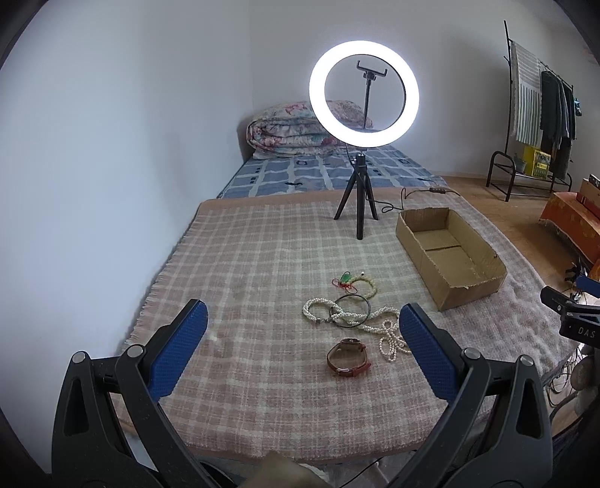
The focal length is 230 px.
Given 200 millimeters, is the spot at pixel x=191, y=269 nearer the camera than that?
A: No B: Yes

A: No

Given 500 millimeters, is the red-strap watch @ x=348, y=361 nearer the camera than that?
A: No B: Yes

B: Yes

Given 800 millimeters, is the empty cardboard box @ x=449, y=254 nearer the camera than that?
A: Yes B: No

A: Yes

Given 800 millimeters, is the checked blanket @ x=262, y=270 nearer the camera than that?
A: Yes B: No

A: Yes

